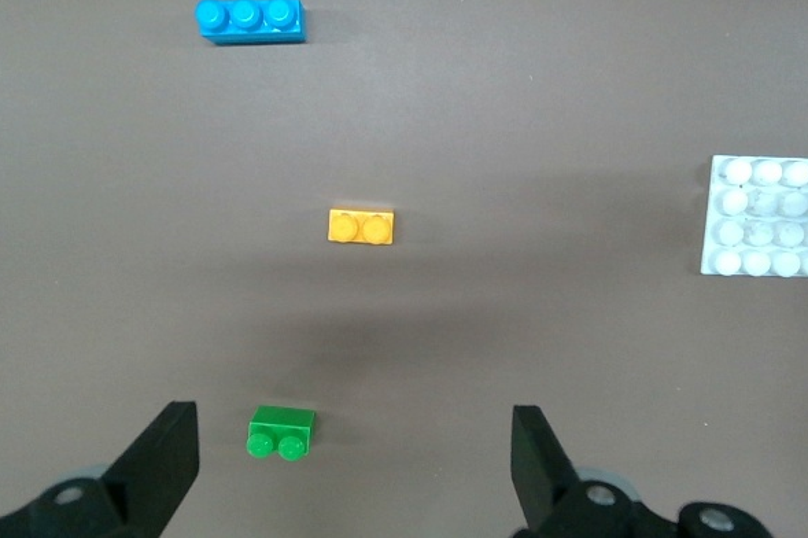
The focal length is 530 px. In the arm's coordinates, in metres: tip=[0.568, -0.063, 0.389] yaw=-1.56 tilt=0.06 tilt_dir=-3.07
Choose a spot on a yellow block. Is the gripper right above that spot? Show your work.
Yellow block: pixel (369, 228)
Spot straight below the gripper: (379, 223)
Offset right in the picture ≈ -0.009 m
Offset up in the picture ≈ -0.005 m
Picture right, in the arm's axes = (cos(yaw), sin(yaw)) = (cos(-1.56), sin(-1.56)) = (0.011, -1.000)
Picture up, in the arm's axes = (-sin(yaw), cos(yaw)) = (1.000, 0.011)
Move = offset right · picture right + offset up · picture up = -0.009 · (0.011, -1.000) + (-0.005) · (1.000, 0.011) = (-0.005, 0.009) m
Goal = tip + move = (0.568, -0.063) + (-0.005, 0.009) = (0.563, -0.054) m
Length of the move = √((-0.005)² + 0.009²) = 0.010 m
Lined up (within 0.02 m)? 0.010 < 0.02, so yes
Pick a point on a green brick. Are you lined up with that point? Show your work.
Green brick: pixel (279, 428)
Spot straight below the gripper: (379, 223)
Offset right in the picture ≈ -0.107 m
Offset up in the picture ≈ -0.214 m
Picture right, in the arm's axes = (cos(yaw), sin(yaw)) = (cos(-1.56), sin(-1.56)) = (0.011, -1.000)
Picture up, in the arm's axes = (-sin(yaw), cos(yaw)) = (1.000, 0.011)
Move = offset right · picture right + offset up · picture up = -0.107 · (0.011, -1.000) + (-0.214) · (1.000, 0.011) = (-0.215, 0.105) m
Goal = tip + move = (0.568, -0.063) + (-0.215, 0.105) = (0.353, 0.042) m
Length of the move = √((-0.215)² + 0.105²) = 0.239 m
Lined up (within 0.02 m)? 0.239 ≥ 0.02, so no
